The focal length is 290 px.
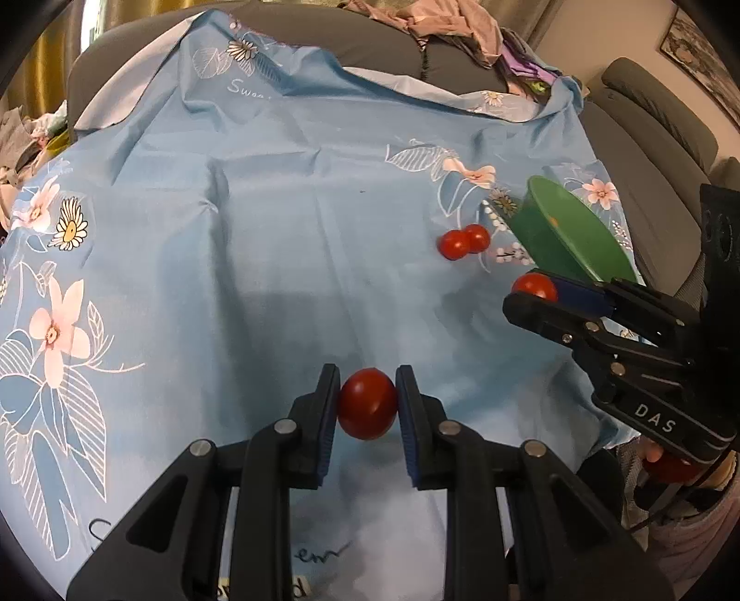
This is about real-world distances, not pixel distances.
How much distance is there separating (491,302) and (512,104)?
0.616 m

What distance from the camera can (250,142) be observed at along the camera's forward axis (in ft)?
0.782

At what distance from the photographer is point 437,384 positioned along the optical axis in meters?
0.190

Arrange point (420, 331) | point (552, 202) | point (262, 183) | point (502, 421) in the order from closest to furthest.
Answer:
1. point (502, 421)
2. point (420, 331)
3. point (262, 183)
4. point (552, 202)

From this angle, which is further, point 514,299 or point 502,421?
point 502,421

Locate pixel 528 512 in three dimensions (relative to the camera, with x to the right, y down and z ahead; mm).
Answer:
(38, 51, 46)

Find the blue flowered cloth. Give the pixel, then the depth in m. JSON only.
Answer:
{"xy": [259, 241], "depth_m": 0.215}

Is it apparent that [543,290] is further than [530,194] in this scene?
No

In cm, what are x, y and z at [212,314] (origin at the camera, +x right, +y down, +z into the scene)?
(-9.0, 0.7, 14.3)

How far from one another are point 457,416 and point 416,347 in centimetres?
5.9

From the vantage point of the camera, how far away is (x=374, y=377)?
112 millimetres

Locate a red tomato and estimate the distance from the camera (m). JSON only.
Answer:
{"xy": [367, 403], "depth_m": 0.104}

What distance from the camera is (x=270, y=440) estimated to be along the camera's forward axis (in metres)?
0.070

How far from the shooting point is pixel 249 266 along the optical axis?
0.200 meters

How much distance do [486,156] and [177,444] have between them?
55.7 cm

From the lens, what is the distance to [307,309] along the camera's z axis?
19.7 centimetres

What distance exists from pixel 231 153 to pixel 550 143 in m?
0.803

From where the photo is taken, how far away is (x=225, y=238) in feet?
0.661

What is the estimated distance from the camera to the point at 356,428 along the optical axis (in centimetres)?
10.5
